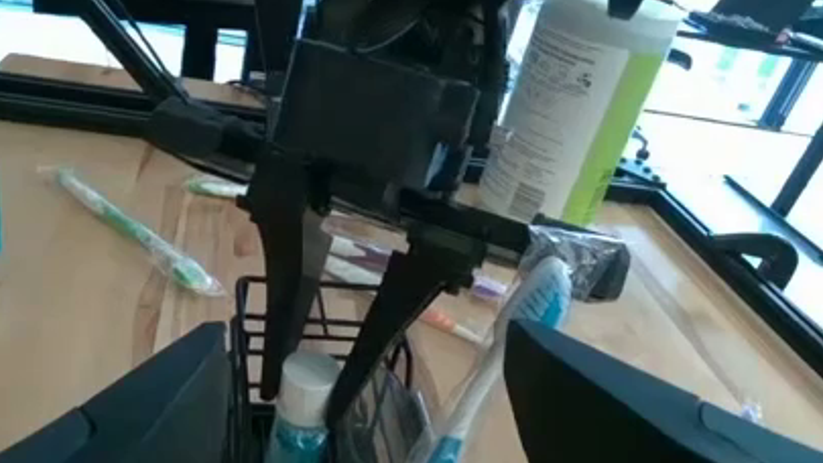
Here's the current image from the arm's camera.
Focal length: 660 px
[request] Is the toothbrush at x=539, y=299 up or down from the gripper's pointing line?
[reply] down
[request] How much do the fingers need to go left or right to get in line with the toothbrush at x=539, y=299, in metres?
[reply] right 0.06 m
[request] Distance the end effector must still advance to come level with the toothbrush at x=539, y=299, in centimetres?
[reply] approx. 9 cm
